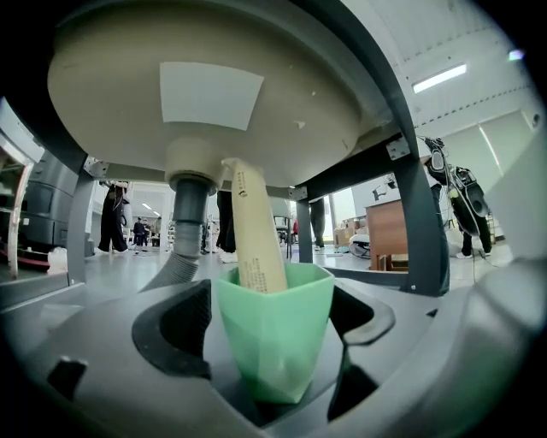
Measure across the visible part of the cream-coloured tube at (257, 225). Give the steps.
Real size ~ 3.0 cm
Edges: (234, 228), (273, 224)
Apparent size = sqrt((273 - 234)**2 + (228 - 224)**2) = 39 px
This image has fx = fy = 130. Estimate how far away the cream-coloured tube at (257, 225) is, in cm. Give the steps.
Distance = focal length * real size / apparent size = 130 * 3.0 / 39 = 10.0 cm
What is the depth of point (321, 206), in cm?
317.6
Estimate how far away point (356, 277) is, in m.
0.268
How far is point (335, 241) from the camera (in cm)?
324.9
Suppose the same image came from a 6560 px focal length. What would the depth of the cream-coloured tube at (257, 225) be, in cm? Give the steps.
Distance = focal length * real size / apparent size = 6560 * 3.0 / 39 = 504.6 cm
